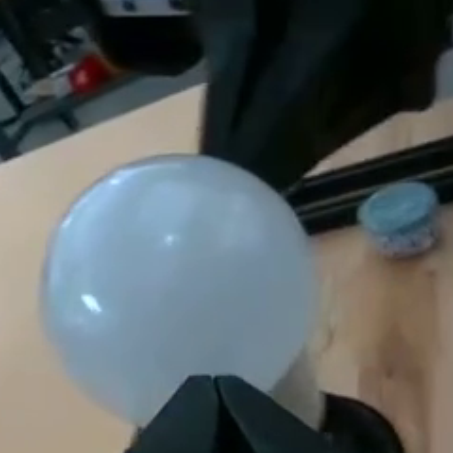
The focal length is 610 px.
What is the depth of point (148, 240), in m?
0.13
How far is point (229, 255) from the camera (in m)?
0.12
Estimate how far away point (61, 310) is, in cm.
13.5
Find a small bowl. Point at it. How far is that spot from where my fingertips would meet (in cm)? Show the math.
Where the fingertips would meet: at (215, 401), depth ≈ 11.0 cm
Small bowl: at (397, 218), depth ≈ 48.3 cm
Ahead = object depth − fingertip depth = 48.3 − 11.0 = 37.3 cm
Right of the fingertips ≈ 17.9 cm
Down from the fingertips ≈ -7.9 cm
Total distance = √(ahead² + right² + down²) = √(37.3² + 17.9² + (-7.9)²) = 42.1 cm
